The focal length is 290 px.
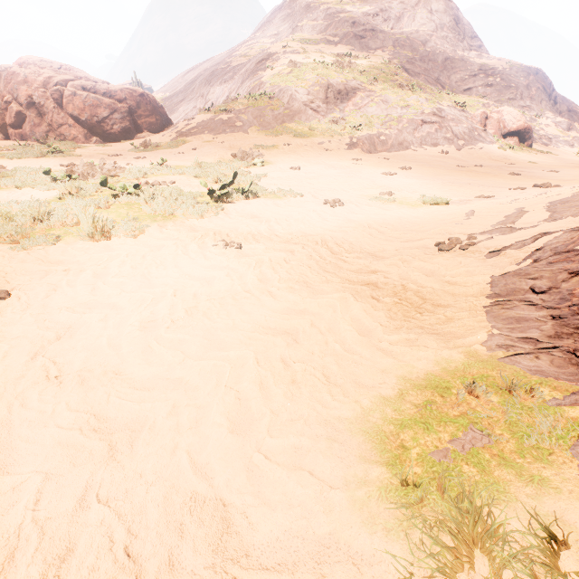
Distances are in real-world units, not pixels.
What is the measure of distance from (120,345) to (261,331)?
119cm

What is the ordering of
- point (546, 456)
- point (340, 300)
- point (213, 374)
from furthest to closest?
point (340, 300) > point (213, 374) > point (546, 456)

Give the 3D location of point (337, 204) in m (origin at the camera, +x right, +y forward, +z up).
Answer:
(1.19, 7.12, 2.10)

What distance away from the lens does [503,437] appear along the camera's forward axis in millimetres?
1507

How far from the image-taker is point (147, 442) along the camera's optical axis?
170cm

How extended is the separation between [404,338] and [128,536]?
2.23 metres

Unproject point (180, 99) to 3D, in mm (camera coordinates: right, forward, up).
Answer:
(-17192, 45656, 29891)

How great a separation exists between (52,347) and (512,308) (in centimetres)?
391

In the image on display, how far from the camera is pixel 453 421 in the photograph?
1.66 m

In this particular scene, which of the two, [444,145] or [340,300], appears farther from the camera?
[444,145]

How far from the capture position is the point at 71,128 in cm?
1838

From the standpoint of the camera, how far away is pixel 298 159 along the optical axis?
45.9 feet

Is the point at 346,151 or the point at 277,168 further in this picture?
the point at 346,151

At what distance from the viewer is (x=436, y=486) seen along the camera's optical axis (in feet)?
4.35

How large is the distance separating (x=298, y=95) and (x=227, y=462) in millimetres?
24323

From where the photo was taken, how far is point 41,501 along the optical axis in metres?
1.43

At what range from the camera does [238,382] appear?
7.05 feet

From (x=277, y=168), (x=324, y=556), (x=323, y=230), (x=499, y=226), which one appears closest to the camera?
(x=324, y=556)

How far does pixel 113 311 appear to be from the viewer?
9.39ft

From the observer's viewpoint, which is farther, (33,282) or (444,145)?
(444,145)

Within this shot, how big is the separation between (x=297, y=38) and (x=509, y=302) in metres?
50.1

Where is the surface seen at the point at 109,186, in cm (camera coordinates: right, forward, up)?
(-411, 659, 234)

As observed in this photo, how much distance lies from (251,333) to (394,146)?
20.7 m
